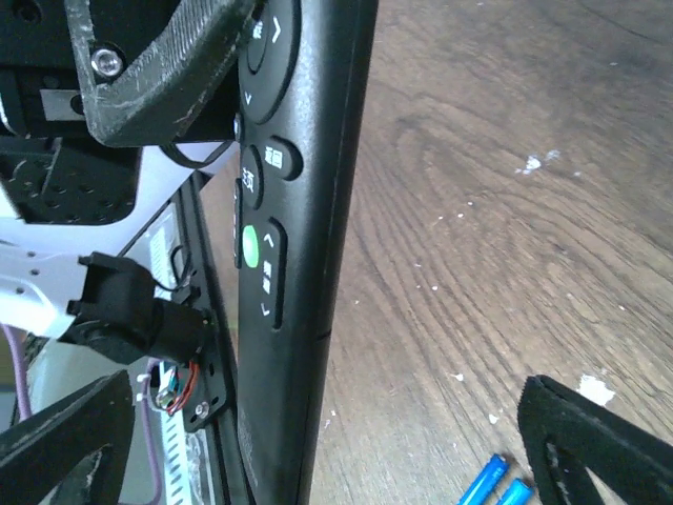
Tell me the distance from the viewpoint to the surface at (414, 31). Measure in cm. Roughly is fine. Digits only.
45
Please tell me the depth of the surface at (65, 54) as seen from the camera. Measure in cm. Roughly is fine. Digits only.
12
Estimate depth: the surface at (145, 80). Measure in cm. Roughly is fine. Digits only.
9
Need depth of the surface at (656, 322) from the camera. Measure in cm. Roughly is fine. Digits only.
22
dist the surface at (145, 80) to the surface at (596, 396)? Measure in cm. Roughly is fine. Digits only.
26
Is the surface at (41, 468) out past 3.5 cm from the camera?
yes
